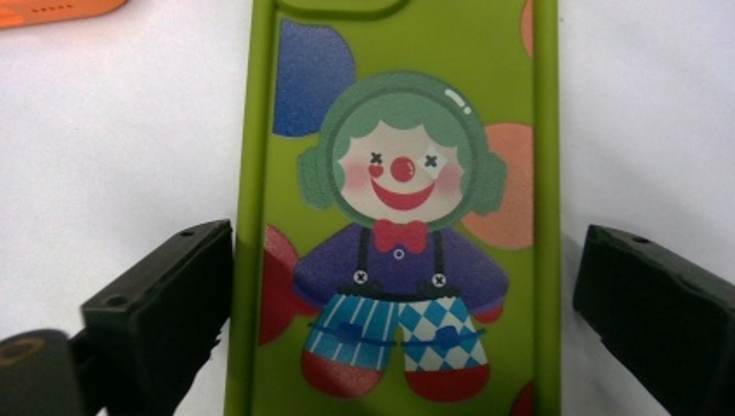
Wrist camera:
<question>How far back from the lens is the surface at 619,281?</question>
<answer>Roughly 7.1 centimeters from the viewpoint.</answer>
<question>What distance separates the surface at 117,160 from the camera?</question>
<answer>Roughly 10.0 centimeters.</answer>
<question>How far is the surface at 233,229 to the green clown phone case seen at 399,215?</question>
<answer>Around 3.9 centimeters, point to point.</answer>
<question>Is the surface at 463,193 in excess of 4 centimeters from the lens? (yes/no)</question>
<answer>yes</answer>
